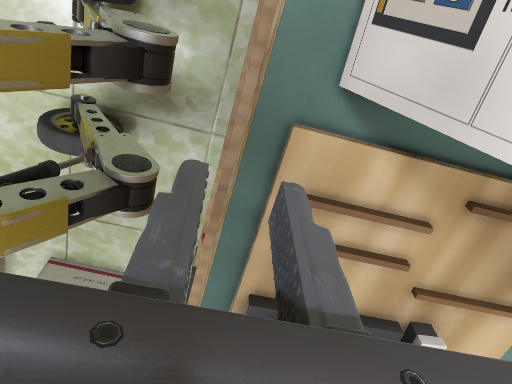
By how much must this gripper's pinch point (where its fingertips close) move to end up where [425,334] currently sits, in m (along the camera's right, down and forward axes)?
(0.165, 0.133, 0.198)

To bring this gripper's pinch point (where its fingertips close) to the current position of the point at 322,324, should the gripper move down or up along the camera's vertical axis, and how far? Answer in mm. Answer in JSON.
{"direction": "down", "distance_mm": 31}

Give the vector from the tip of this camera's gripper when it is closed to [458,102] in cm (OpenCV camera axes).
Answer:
(11.0, -4.6, 3.9)

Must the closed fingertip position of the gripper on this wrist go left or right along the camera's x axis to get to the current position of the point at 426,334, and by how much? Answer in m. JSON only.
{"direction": "right", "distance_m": 0.166}

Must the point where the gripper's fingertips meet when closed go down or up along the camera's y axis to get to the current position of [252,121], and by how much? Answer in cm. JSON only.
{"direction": "up", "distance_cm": 5.2}

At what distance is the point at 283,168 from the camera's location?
0.919 feet

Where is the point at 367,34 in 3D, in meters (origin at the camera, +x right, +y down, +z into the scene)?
(0.070, -0.098, 0.234)

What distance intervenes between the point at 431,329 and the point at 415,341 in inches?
0.96

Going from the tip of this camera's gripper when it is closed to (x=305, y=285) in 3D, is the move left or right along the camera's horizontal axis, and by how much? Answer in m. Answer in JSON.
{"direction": "right", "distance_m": 0.019}

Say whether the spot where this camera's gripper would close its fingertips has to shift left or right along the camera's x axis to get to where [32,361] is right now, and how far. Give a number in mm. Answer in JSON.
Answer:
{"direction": "left", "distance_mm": 23}

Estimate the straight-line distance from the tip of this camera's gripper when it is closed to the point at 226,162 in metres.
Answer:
0.613

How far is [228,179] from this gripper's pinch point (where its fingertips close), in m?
0.629

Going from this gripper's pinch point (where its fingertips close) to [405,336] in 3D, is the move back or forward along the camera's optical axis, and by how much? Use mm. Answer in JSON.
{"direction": "forward", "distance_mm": 213}

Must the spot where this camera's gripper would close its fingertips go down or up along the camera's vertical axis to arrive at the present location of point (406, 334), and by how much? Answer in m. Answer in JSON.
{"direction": "down", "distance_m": 0.138}

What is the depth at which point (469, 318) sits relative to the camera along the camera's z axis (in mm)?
363

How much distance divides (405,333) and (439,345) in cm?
3.4

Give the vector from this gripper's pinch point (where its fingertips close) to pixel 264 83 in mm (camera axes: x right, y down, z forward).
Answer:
(12, -76, 109)

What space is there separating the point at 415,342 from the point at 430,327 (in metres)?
0.026

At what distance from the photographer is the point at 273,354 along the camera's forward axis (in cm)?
6.0

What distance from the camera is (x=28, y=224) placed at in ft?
1.754
